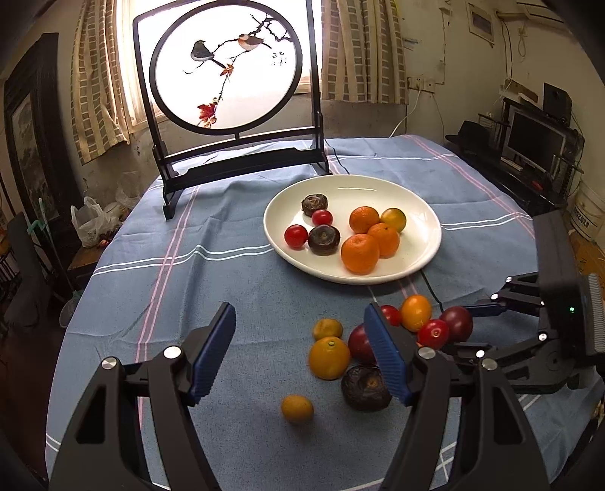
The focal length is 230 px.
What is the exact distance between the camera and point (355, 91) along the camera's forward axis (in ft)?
2.64

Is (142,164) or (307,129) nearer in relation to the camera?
(307,129)

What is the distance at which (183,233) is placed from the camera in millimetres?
366

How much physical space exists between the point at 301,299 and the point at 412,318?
0.402ft

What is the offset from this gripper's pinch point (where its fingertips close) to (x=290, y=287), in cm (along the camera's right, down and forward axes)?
(-1.0, 1.1, 13.9)

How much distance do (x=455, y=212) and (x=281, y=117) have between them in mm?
958

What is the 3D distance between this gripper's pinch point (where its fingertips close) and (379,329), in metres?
0.05

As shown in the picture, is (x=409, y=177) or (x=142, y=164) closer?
(x=409, y=177)

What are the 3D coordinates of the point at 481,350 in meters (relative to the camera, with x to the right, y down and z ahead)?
(0.158, 0.088, 0.141)

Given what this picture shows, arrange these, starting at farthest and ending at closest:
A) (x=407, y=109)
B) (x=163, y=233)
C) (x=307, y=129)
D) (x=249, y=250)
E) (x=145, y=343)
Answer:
1. (x=407, y=109)
2. (x=307, y=129)
3. (x=163, y=233)
4. (x=249, y=250)
5. (x=145, y=343)

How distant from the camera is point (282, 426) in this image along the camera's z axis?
6.07 inches

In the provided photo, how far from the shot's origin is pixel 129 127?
84.6 centimetres

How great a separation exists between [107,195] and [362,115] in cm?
153.4

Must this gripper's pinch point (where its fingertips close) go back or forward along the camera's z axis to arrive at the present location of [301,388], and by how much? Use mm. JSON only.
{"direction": "forward", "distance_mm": 51}

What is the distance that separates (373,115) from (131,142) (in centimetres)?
131.0

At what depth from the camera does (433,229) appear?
289 millimetres

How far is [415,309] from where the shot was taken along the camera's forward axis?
203 millimetres

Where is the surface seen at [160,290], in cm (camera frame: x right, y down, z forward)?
(-19.1, 5.7, 27.5)

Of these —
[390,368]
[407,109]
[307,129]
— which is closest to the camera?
[390,368]

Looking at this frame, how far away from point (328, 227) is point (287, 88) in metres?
0.31

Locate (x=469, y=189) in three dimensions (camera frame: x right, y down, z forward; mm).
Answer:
(393, -137, 421)

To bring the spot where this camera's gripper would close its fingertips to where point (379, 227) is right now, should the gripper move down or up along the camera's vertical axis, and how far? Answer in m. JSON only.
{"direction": "up", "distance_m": 0.060}

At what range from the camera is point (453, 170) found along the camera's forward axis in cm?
48.6

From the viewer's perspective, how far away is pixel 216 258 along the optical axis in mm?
315

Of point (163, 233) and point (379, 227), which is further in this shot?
point (163, 233)

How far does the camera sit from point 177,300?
0.26 metres

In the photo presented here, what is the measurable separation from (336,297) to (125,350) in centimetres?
26.6
